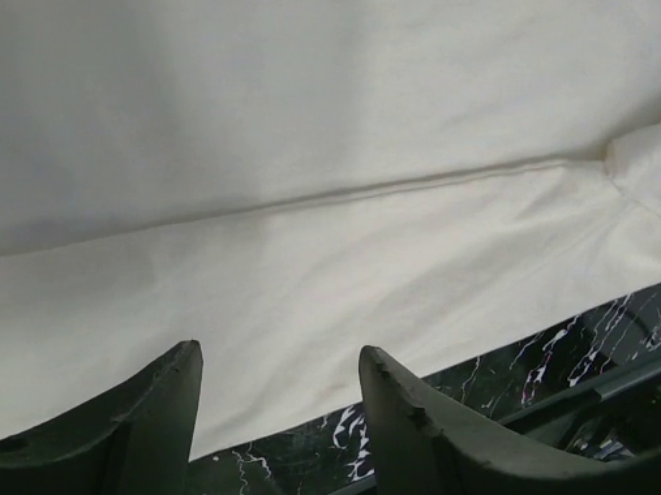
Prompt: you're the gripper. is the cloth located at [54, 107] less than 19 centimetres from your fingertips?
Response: yes

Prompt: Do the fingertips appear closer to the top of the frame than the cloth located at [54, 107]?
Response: no

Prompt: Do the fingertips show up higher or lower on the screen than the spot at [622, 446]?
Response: higher

